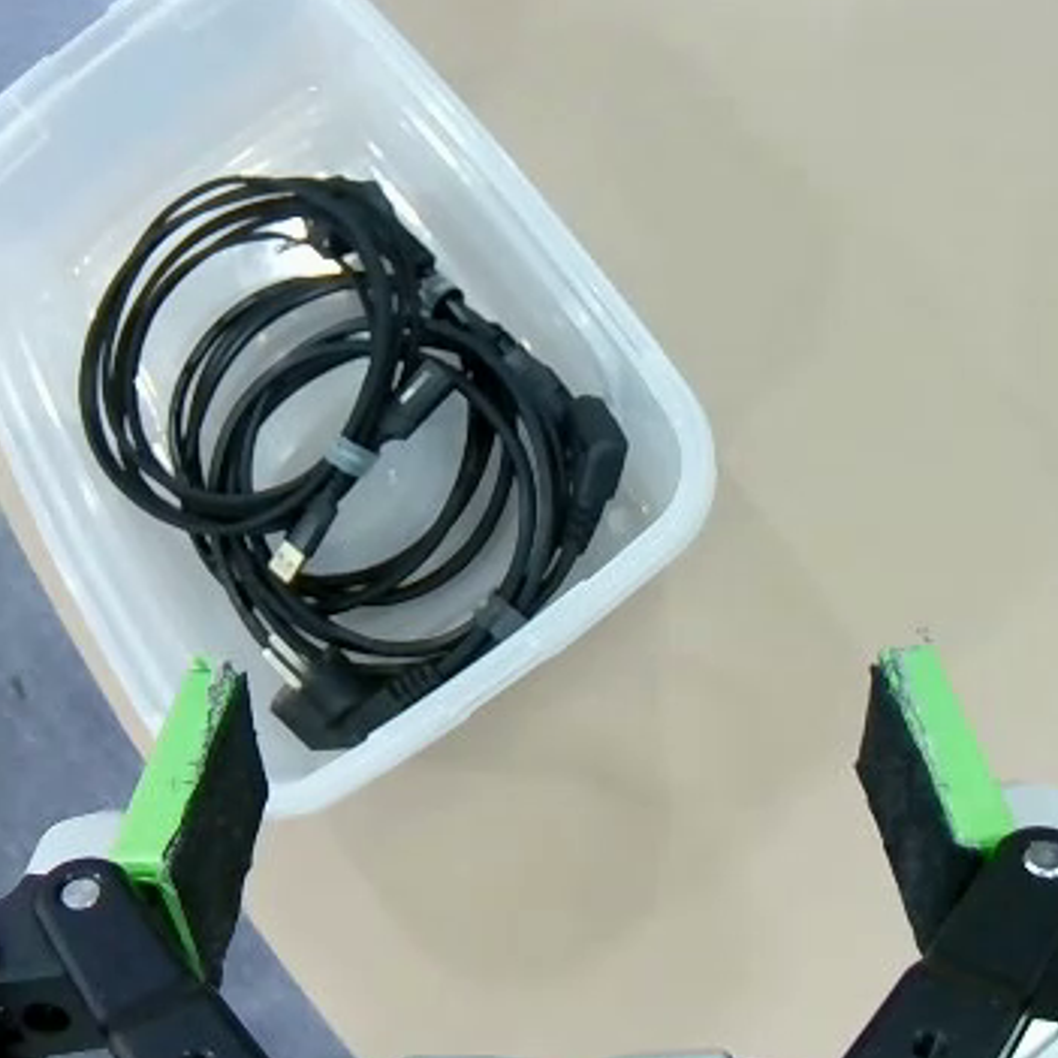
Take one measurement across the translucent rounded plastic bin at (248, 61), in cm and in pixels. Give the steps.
Real size ≈ 21.3 cm
Edge pixels: (48, 544), (528, 184)
Size in pixels = √((528 − 48)² + (544 − 184)²) = 600 px
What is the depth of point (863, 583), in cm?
42.8
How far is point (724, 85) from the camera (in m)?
0.508
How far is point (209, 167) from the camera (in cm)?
52.2
